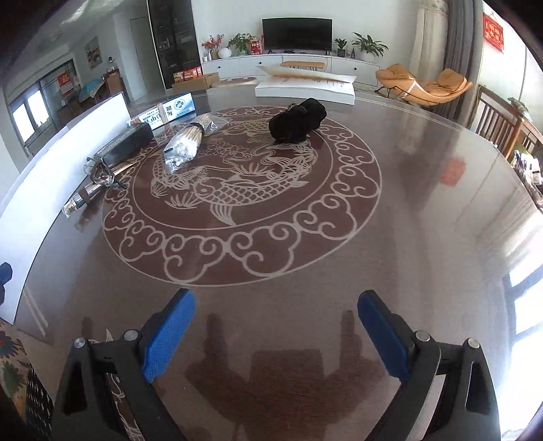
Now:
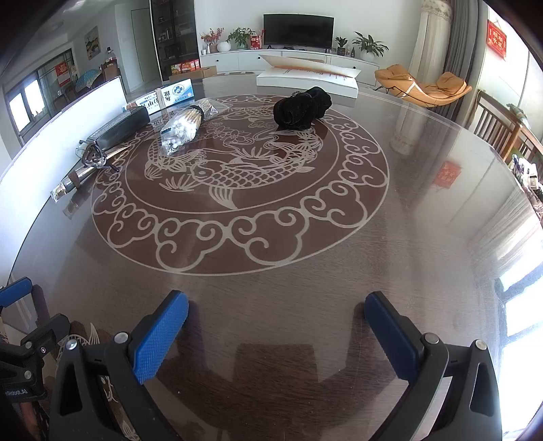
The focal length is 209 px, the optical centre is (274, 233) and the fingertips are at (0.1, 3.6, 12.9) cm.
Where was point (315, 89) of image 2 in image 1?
[310, 100]
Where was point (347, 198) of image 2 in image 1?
[338, 211]
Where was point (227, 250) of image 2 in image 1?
[227, 263]
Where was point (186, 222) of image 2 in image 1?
[190, 238]
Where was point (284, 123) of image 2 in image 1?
[279, 139]
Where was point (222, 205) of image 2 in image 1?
[222, 222]
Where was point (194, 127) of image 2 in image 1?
[195, 146]
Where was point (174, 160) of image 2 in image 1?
[178, 177]
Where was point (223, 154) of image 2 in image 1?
[223, 171]
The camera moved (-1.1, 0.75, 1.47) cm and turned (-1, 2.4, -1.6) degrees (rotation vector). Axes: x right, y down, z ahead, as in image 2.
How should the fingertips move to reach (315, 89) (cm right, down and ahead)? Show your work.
Match in image 1: (310, 100)
Lens distortion: too large to triangulate
Depth ≈ 22.8 cm
Right of the camera ≈ 5.5 cm
Down from the camera ≈ -19.3 cm
Offset = (right, down, depth) − fingertips = (5.5, -19.3, 22.8) − (0.1, 3.6, 12.9) = (5.4, -22.9, 9.9) cm
If I closed now, would that point be between the fingertips? no
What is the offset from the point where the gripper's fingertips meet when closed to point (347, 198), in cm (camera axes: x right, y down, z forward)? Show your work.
Match in image 1: (338, 211)
Lens distortion: small
Corrected for the turn = (338, 211) rotated by (1, -2.4, 1.6) degrees = (329, 209)
Parallax in x = 329 − 347 = -18 px
Pixels from centre = 329 − 274 = 55 px
Depth = (focal length × move right − pixels from centre × move ahead) / parallax = (209 × (-1.1) − 55 × 1.47) / (-18) = (-229.9 − 80.85) / (-18) = -310.75 / (-18) = 17.3 cm
Right of the camera ≈ 6.3 cm
Down from the camera ≈ -3.0 cm
Offset = (right, down, depth) − fingertips = (6.3, -3.0, 17.3) − (0.1, 3.6, 12.9) = (6.2, -6.6, 4.4) cm
If I closed now, would that point be between the fingertips? no
